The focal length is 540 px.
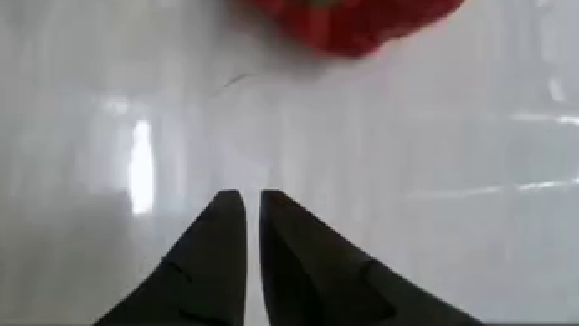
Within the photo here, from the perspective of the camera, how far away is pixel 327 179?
20.7cm

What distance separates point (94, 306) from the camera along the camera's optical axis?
0.543 feet

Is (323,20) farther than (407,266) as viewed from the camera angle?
No

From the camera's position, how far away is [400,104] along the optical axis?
22.4cm

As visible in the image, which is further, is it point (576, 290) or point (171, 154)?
point (576, 290)

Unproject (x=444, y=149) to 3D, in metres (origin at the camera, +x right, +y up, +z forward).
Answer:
(0.061, 0.006, 0.232)

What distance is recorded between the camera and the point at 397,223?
220mm

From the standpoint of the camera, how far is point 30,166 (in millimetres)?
158

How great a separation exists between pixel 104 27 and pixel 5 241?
0.246 feet

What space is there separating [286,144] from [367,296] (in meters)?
0.134

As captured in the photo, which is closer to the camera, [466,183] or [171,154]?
[171,154]

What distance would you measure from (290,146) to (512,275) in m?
0.114

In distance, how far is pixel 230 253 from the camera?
7.8 centimetres

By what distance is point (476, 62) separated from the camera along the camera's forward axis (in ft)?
0.797

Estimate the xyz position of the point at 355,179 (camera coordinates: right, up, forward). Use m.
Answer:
(0.024, -0.006, 0.212)

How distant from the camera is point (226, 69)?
19.0 centimetres
